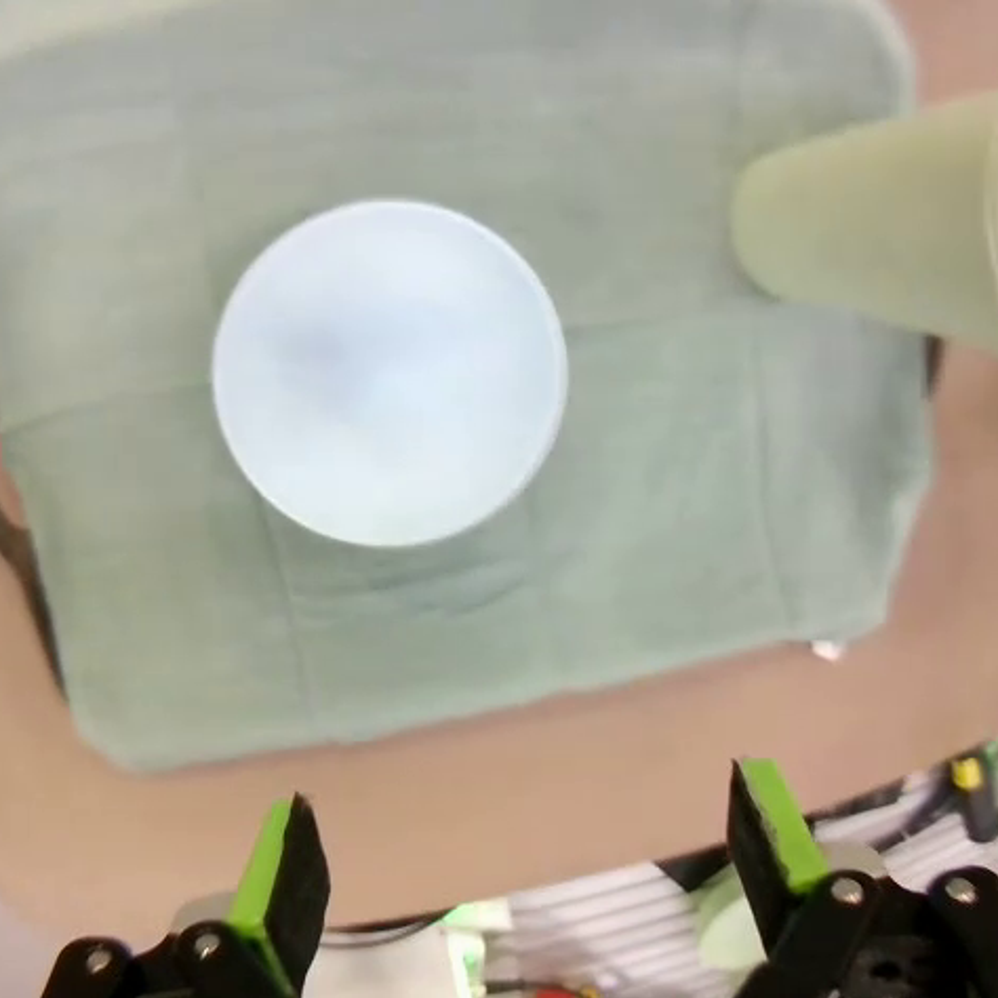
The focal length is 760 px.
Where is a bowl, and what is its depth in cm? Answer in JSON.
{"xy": [390, 375], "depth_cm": 26.3}
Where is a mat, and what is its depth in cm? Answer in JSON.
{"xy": [430, 613], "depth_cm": 31.9}
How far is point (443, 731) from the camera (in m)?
0.362
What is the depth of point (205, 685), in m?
0.299
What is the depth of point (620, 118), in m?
0.264
